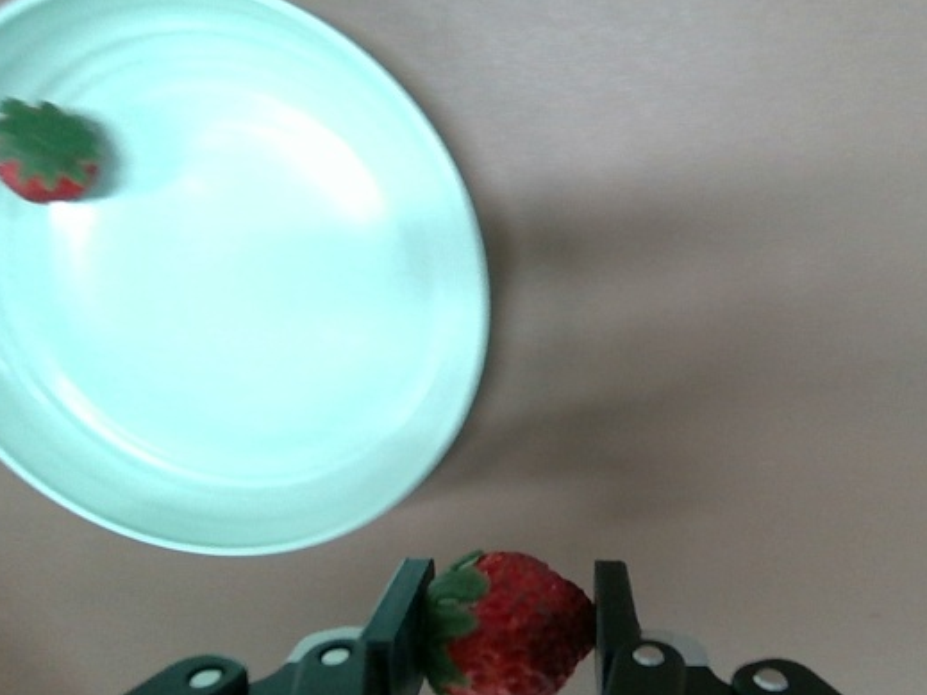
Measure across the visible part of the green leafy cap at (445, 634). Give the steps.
Physical span ≈ 2.7 cm
Edge pixels: (432, 689), (466, 554)
Span in pixels = sqrt((466 - 432)^2 + (689 - 554)^2) = 139 px
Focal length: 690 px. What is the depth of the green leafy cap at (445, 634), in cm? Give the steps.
Distance = focal length * physical span / span in pixels = 690 * 2.7 / 139 = 13.4 cm
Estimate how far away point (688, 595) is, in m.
0.287
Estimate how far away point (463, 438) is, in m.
0.271
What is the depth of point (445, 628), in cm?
13.6
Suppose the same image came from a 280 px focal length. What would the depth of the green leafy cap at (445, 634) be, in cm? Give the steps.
Distance = focal length * physical span / span in pixels = 280 * 2.7 / 139 = 5.4 cm
